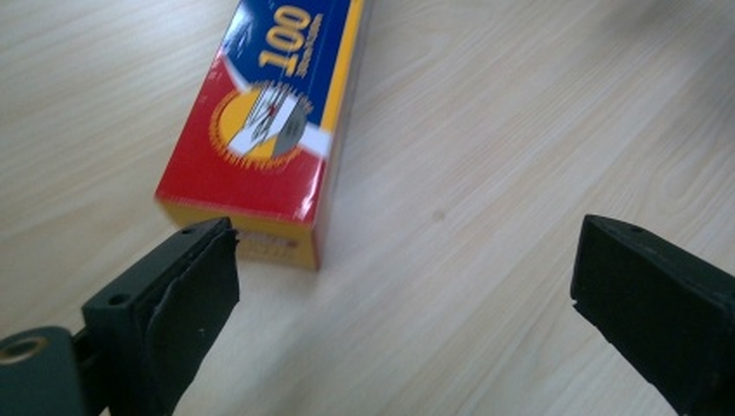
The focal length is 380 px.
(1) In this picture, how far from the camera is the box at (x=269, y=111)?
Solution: 14.5 centimetres
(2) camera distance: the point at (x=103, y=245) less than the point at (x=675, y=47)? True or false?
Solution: True
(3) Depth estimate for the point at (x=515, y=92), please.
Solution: 23.1 centimetres
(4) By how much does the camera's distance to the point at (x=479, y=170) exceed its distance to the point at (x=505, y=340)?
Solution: 3.6 centimetres
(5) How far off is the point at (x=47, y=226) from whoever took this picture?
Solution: 16.4 centimetres
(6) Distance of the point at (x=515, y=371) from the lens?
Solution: 16.2 centimetres
